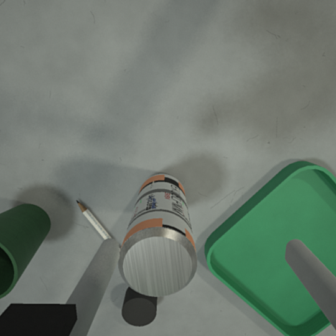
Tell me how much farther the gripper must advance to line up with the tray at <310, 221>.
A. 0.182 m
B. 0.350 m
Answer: A
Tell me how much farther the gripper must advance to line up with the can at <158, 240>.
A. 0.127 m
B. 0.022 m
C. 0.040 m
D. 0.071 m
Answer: C
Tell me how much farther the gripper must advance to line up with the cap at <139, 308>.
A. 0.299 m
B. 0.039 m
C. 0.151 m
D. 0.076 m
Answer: C
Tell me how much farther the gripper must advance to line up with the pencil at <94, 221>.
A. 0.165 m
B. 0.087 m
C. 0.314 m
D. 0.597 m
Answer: A
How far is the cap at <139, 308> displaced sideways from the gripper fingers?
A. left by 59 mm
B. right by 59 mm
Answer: A
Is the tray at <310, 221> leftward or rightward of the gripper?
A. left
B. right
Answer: B
